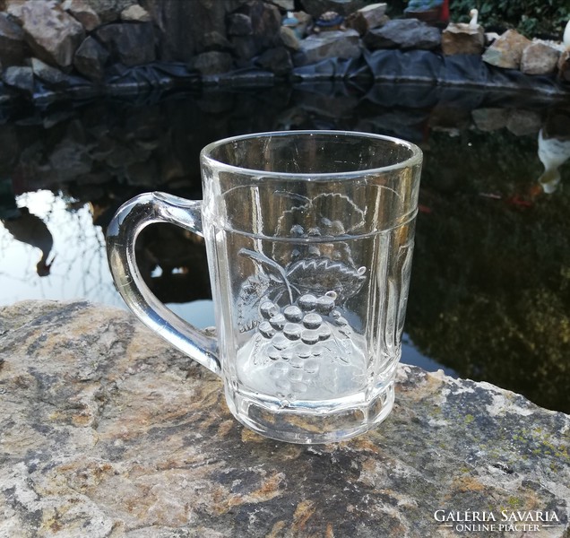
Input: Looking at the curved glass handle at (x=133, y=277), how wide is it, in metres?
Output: Around 0.035 metres
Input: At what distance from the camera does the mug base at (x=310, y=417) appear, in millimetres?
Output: Around 349 millimetres
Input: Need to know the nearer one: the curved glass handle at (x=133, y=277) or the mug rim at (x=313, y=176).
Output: The mug rim
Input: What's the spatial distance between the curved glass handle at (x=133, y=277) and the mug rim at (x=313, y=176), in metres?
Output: Around 0.085 metres
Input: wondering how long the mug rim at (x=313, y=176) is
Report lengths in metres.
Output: Around 0.073 metres
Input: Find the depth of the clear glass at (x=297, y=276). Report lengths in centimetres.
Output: Around 34.8 centimetres
